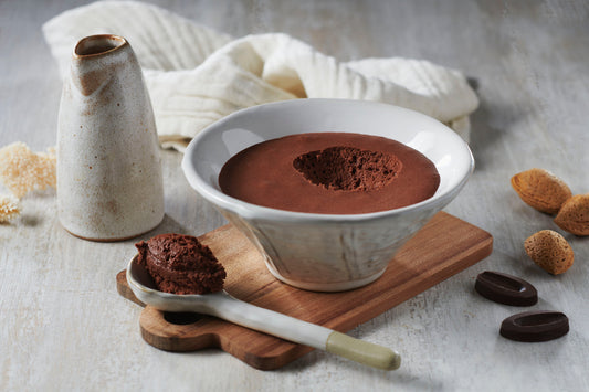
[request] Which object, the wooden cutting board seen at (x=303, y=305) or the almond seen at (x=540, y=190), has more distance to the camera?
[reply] almond
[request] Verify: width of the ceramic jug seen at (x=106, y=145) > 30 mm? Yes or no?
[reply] yes
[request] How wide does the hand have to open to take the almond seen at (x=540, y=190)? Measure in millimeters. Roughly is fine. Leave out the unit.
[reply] 22
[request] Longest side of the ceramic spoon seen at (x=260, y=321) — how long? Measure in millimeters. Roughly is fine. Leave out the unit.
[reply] 134
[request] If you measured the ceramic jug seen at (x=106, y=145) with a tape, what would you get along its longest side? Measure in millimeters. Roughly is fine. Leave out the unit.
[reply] 110
